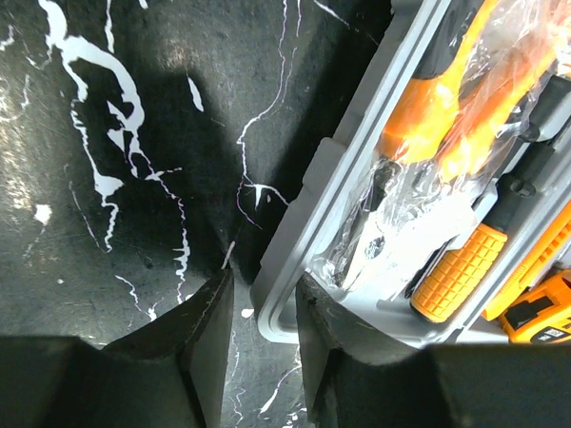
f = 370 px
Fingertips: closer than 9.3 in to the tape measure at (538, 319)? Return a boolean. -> true
